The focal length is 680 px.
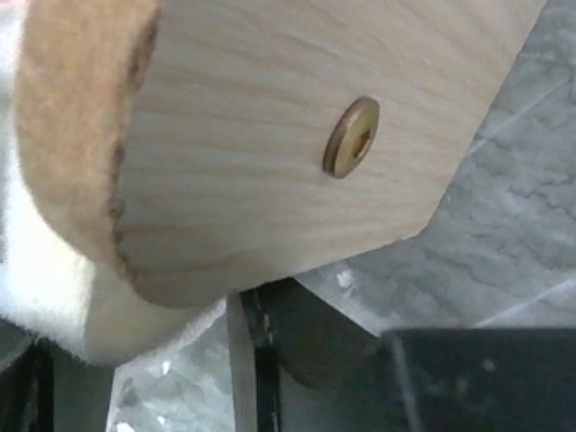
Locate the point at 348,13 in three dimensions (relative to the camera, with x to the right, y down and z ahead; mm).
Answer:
(6, -22, 72)

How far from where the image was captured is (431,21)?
9.7 cm

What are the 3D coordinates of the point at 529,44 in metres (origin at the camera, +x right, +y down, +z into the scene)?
(0.060, -0.044, 0.177)

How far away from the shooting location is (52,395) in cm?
7.8

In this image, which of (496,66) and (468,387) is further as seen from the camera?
(496,66)

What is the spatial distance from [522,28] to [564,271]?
0.060 meters

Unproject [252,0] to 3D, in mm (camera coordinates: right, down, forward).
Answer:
(-3, -18, 55)

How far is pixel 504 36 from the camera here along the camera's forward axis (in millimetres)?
147

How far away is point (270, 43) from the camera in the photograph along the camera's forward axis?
0.061 meters

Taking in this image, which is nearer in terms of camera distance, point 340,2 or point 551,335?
point 551,335

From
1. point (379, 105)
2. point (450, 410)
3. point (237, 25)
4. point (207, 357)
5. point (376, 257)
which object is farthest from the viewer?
point (207, 357)

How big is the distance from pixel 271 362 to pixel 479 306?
0.398ft

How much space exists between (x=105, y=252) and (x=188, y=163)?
0.011m

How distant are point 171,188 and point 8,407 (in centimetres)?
2.5

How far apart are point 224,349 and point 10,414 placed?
0.155m

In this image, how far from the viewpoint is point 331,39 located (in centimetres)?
7.2

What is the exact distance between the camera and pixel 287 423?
1.89 inches

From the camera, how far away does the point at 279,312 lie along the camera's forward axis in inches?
3.72

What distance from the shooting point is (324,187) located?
97mm

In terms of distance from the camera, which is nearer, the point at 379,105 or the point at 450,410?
the point at 450,410

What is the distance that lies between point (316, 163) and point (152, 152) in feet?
0.123

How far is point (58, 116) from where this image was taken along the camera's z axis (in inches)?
1.98

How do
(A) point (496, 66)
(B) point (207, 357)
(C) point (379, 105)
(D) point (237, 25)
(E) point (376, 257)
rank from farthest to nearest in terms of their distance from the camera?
(B) point (207, 357) → (E) point (376, 257) → (A) point (496, 66) → (C) point (379, 105) → (D) point (237, 25)
